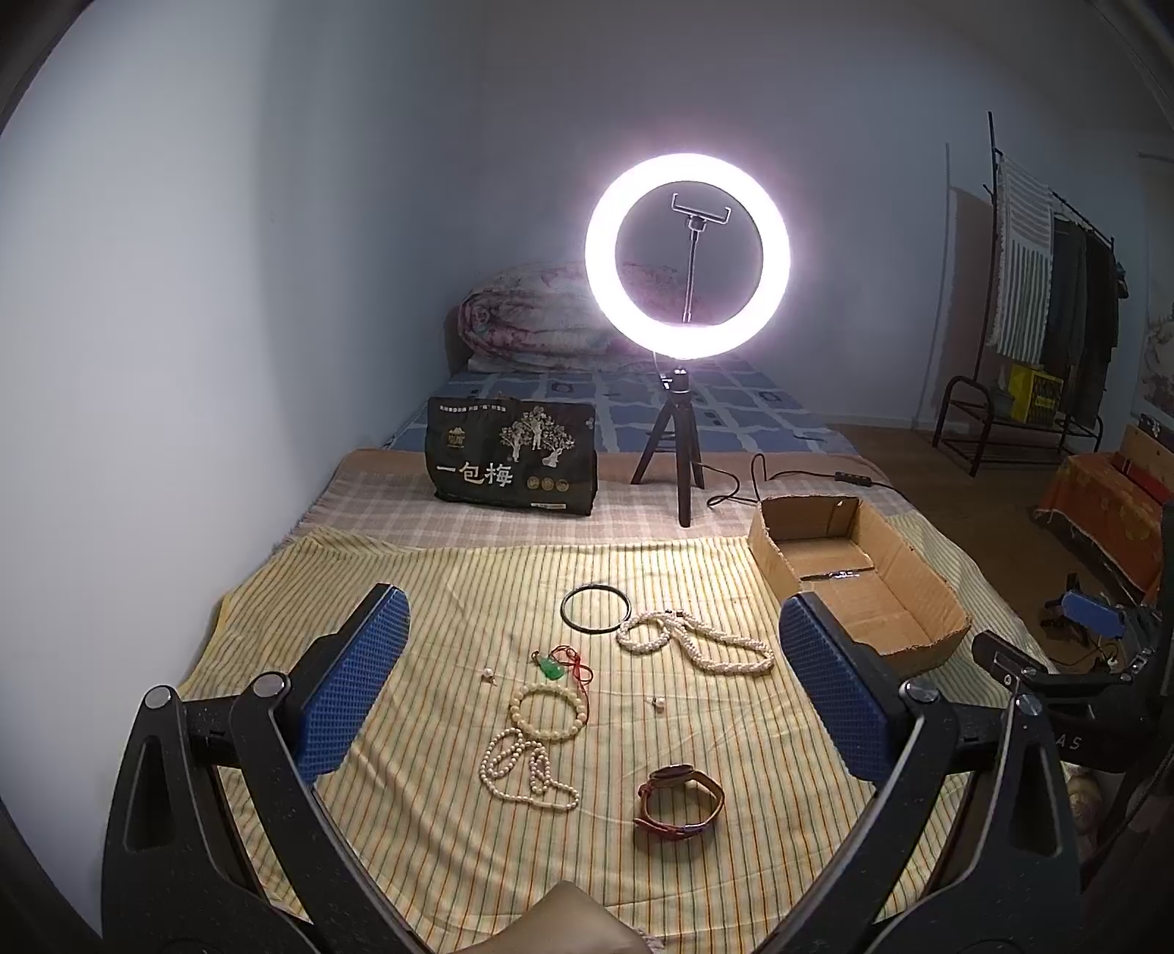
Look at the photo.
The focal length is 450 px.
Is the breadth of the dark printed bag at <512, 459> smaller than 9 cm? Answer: No.
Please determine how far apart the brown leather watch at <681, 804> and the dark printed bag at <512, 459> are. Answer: 45.6 cm.
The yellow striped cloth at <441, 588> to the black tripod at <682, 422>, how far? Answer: 36.6 cm.
